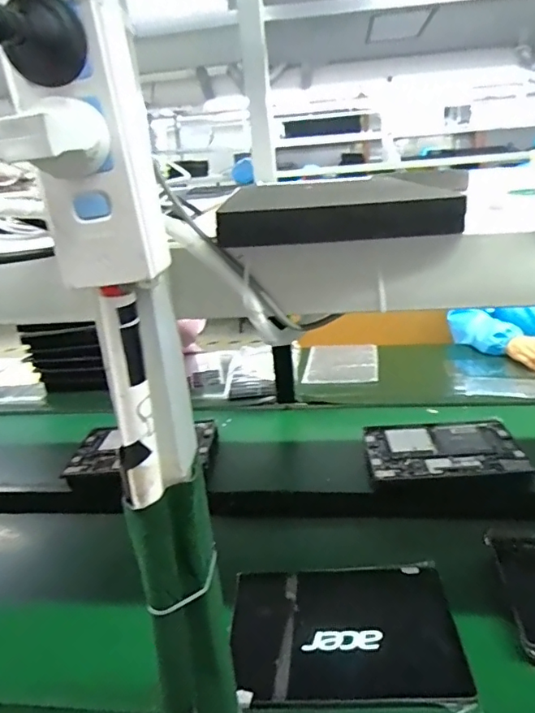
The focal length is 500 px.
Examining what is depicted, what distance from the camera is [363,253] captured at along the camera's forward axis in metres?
0.31

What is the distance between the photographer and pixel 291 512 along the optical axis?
31.89 inches

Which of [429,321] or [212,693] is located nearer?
[212,693]

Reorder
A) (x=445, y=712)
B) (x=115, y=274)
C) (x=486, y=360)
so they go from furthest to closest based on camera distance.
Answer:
1. (x=486, y=360)
2. (x=445, y=712)
3. (x=115, y=274)

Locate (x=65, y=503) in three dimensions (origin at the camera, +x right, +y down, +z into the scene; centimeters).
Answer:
(-35.9, 26.1, 91.8)

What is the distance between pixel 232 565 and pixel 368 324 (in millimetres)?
1346

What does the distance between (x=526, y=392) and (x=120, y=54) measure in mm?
1033

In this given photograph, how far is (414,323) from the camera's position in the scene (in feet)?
6.49

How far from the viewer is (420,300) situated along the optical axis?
0.33m

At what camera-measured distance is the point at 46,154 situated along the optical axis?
224mm

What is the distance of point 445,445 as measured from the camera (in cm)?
87.0

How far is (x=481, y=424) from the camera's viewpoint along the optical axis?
3.033 ft

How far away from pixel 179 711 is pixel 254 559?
0.37 metres

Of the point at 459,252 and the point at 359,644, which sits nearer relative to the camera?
the point at 459,252

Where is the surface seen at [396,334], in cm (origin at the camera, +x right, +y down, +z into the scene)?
(52.3, -9.2, 200.0)

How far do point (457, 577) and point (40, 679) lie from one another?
21.46 inches

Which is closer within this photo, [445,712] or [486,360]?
[445,712]

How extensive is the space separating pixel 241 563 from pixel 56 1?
0.74 metres

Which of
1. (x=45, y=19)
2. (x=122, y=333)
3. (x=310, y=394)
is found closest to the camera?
(x=45, y=19)

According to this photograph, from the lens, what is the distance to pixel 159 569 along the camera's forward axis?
1.210 ft

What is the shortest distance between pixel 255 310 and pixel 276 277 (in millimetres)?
27

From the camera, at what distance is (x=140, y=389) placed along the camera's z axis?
0.32 metres

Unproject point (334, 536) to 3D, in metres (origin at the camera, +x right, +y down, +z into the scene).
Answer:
(0.103, 0.270, 0.764)
